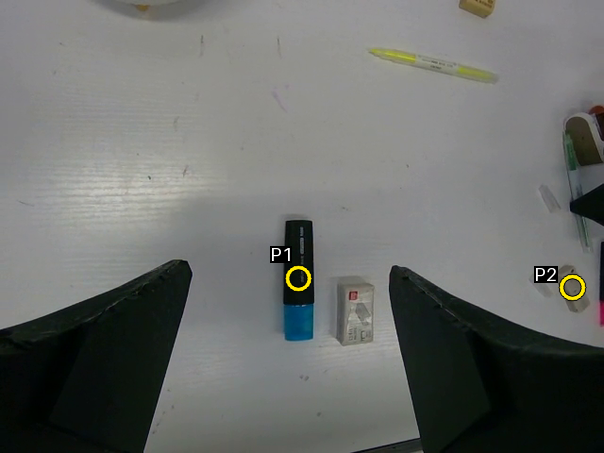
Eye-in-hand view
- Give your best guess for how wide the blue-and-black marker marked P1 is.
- 2.5 centimeters
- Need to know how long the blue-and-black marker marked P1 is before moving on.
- 10.5 centimeters
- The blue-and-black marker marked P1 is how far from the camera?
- 31.8 centimeters
